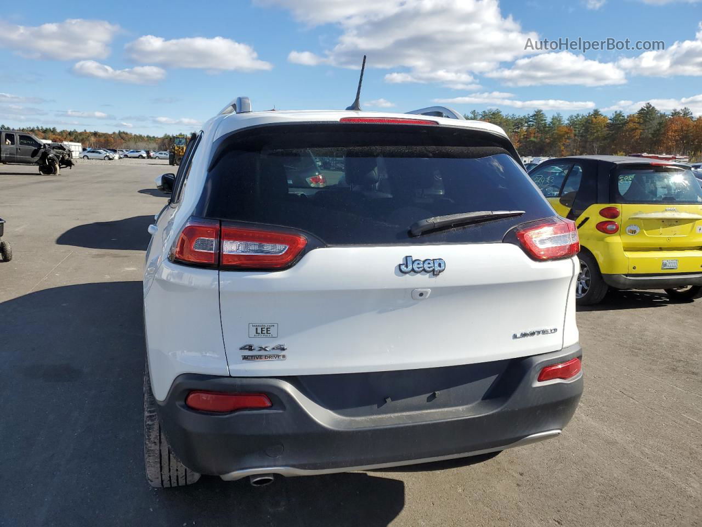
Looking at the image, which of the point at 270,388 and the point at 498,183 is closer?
the point at 270,388

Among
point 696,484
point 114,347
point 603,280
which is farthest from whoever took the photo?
point 603,280

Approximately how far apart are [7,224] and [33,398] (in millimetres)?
9648

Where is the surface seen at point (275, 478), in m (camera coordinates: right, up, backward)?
(-0.42, -1.19, -3.11)

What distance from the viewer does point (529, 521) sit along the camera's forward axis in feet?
9.00

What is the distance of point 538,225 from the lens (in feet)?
8.26

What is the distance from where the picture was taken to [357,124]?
97.0 inches

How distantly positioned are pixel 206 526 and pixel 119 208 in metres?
14.7

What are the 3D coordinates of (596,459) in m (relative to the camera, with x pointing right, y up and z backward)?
(1.46, -1.16, -3.35)

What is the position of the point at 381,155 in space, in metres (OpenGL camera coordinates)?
(0.14, 0.48, -2.50)

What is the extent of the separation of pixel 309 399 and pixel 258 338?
314 millimetres

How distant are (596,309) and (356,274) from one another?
5540mm

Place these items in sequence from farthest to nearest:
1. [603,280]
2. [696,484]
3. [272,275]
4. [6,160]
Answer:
[6,160] > [603,280] > [696,484] > [272,275]

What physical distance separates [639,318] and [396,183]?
17.1 ft

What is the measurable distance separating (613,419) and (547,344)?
1.80m

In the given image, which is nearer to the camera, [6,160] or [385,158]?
[385,158]

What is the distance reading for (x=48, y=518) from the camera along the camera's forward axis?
2676mm

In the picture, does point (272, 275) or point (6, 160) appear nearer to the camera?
point (272, 275)

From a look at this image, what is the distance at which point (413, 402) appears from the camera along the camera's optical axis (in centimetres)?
233

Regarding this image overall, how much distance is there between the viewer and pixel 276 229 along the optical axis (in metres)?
2.17

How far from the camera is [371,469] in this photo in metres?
2.34

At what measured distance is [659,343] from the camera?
558cm

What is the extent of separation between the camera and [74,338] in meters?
5.15
